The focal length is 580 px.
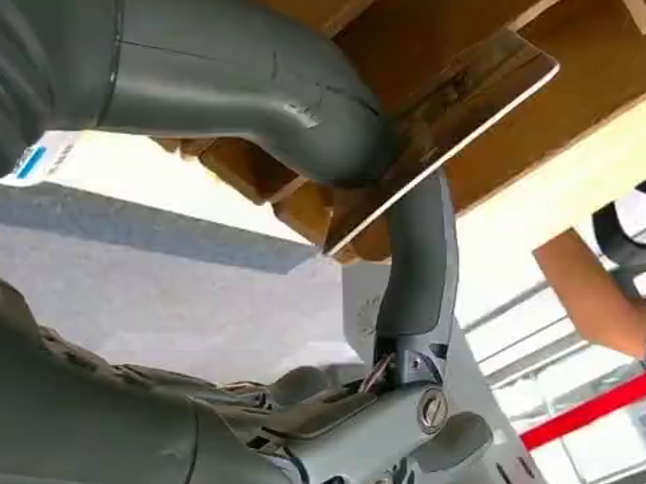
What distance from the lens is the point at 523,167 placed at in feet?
0.450

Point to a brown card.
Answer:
[450,129]

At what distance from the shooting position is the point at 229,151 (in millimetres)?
152

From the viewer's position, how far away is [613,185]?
48.5 cm

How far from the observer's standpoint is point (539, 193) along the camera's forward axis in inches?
18.06

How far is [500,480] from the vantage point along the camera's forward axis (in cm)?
107.8

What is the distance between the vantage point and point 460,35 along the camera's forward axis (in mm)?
127

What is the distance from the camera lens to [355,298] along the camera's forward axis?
59.63 inches

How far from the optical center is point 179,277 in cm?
235.8

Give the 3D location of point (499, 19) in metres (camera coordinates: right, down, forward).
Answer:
(0.038, -0.049, 0.121)
